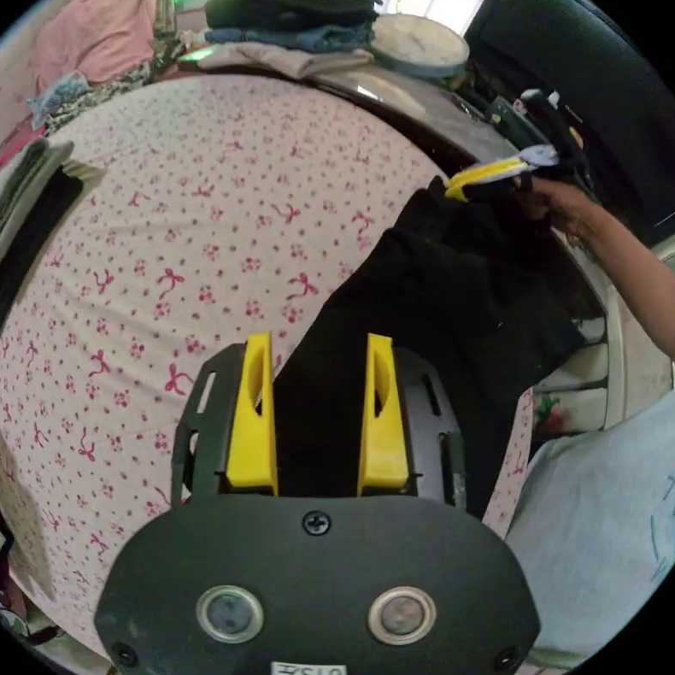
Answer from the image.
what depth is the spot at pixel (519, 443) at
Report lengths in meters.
About 0.278 meters from the camera.

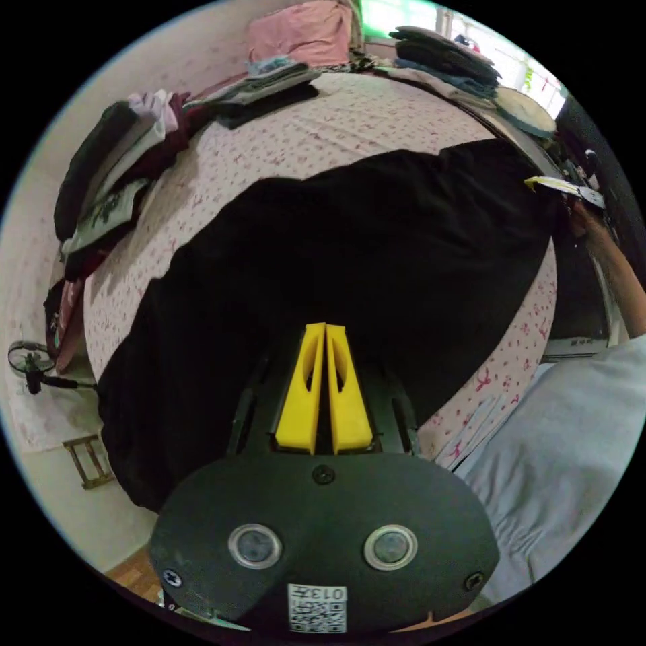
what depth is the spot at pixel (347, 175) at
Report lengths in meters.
About 0.199 meters from the camera.

